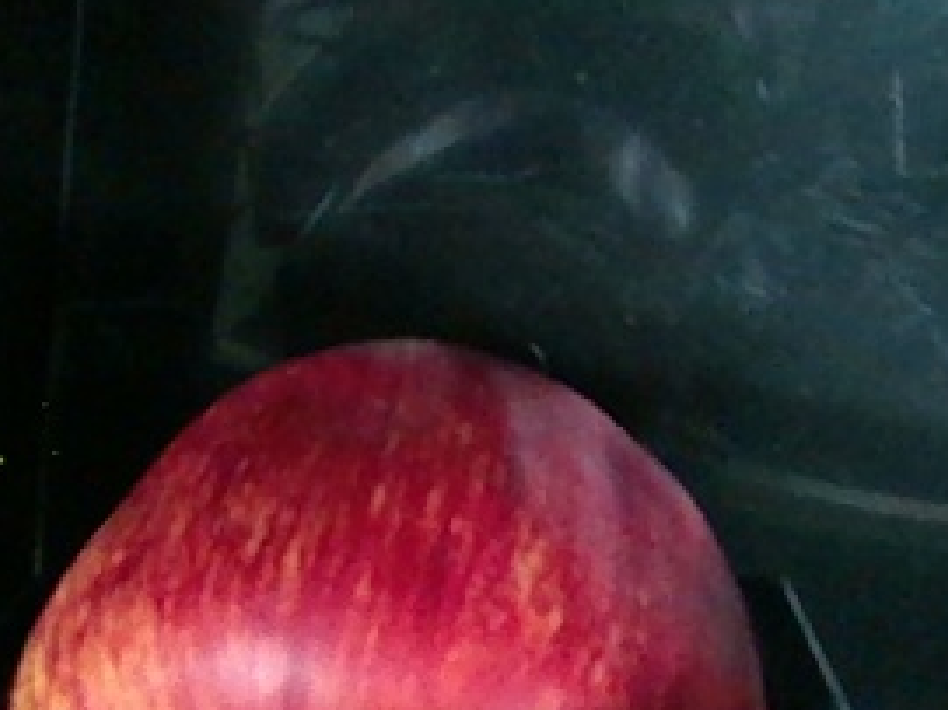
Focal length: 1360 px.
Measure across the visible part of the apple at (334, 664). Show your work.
Physical span ≈ 6.7 cm
Edge pixels: (19, 664), (760, 664)
Span in the image = 760 − 19 = 741 px
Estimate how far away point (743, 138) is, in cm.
16.8
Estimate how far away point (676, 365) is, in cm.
17.7
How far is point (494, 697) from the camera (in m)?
0.107
